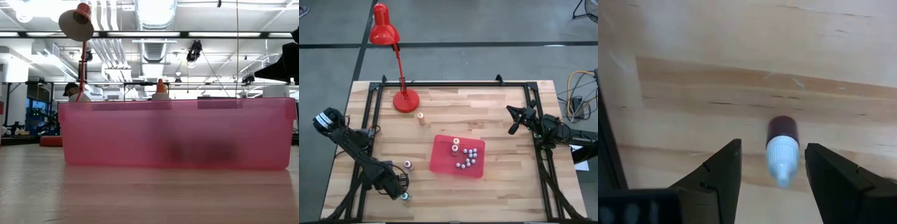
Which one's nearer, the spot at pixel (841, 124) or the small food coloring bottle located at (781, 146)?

That would be the small food coloring bottle located at (781, 146).

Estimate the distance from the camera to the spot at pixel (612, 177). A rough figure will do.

Roughly 0.16m.

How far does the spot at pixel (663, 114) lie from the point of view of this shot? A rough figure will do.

Around 0.15m.

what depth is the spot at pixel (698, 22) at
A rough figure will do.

0.11m, roughly.

